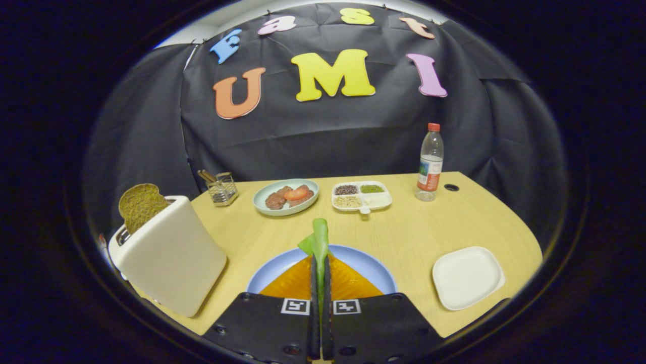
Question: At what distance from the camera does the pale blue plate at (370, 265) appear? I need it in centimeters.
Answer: 20.4 centimeters.

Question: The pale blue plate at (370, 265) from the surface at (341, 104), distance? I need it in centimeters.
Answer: 67.0 centimeters.

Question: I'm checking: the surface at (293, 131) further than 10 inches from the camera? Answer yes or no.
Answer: Yes.

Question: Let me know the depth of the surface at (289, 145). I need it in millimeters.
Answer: 698 millimeters.

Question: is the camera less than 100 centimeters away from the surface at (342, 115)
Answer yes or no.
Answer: Yes.

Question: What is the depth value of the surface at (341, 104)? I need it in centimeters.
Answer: 61.3 centimeters.

